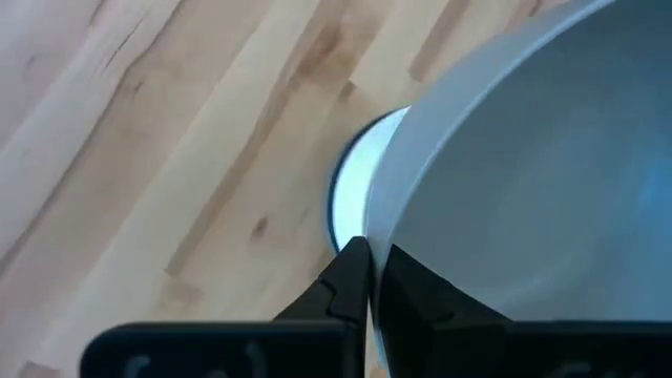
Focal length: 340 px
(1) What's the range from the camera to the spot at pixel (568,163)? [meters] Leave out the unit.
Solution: 0.138
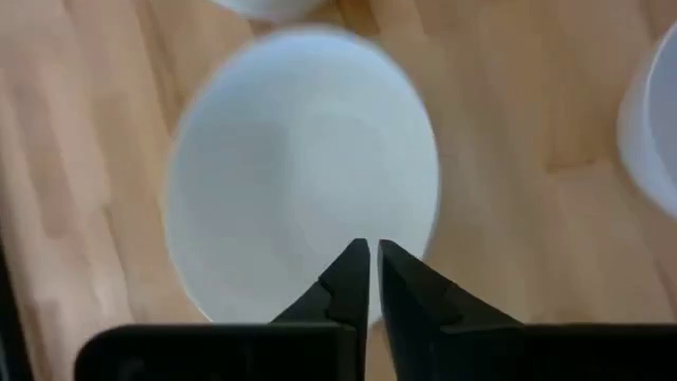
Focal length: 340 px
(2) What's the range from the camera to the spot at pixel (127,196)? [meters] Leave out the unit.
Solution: 0.314
